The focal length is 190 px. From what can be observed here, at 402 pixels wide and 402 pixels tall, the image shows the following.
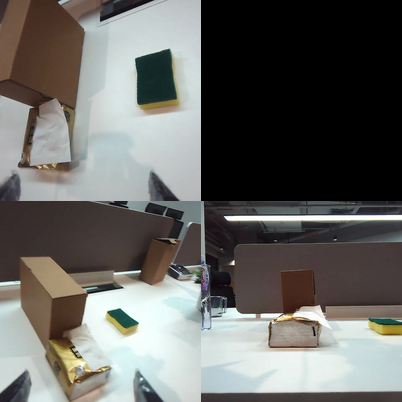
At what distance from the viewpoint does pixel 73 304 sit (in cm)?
45.1

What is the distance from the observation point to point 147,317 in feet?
2.53

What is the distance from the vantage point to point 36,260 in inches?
22.24

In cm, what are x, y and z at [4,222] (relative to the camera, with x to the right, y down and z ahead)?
(-30.3, -25.1, 60.4)

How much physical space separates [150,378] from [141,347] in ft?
0.38

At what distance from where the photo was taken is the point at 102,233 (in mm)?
860

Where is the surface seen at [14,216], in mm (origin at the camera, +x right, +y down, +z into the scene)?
(-275, -273, 612)

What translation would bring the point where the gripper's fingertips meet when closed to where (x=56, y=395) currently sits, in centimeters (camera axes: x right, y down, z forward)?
(-8.4, 16.2, 31.2)

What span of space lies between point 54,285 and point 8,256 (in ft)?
1.06

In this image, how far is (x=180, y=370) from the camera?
556mm

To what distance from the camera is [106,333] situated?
0.62 metres

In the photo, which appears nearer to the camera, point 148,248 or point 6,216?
point 6,216

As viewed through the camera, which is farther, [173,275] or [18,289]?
[173,275]

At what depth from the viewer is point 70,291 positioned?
17.66 inches

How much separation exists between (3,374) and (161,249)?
909mm

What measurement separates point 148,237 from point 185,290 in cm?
38.8

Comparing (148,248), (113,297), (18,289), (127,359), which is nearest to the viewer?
(127,359)

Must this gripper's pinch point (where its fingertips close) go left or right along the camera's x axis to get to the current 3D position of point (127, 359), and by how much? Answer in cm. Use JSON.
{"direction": "right", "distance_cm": 8.8}

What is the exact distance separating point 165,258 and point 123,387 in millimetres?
791

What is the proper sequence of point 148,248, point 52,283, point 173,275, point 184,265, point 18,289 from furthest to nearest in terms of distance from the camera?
point 184,265 > point 173,275 > point 148,248 > point 18,289 > point 52,283

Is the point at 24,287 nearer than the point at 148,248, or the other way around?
the point at 24,287

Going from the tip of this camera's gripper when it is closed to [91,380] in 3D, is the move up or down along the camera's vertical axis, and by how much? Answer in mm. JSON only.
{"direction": "down", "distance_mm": 131}

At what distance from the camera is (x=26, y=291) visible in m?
0.56

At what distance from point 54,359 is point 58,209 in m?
0.53

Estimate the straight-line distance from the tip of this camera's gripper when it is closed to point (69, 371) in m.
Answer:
0.33

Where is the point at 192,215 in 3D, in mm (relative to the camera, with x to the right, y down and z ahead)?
(1914, -1802, 3984)

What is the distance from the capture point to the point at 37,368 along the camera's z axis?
1.483 ft
